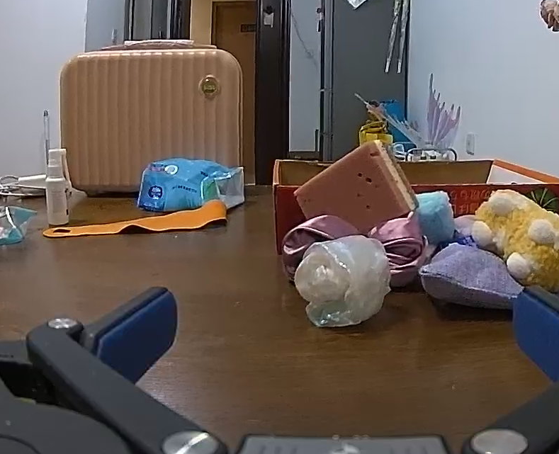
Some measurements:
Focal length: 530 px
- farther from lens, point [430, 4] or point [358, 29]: point [358, 29]
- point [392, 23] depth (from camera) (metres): 3.2
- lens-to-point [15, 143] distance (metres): 2.9
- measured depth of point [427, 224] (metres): 0.5
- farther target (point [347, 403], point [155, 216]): point [155, 216]
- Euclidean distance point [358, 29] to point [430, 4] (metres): 0.6
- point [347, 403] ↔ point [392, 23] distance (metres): 3.3
